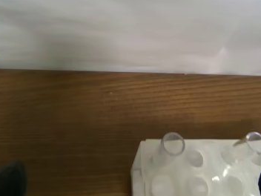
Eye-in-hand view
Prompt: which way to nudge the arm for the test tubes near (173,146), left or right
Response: Right

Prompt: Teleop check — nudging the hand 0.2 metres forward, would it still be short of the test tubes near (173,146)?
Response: No

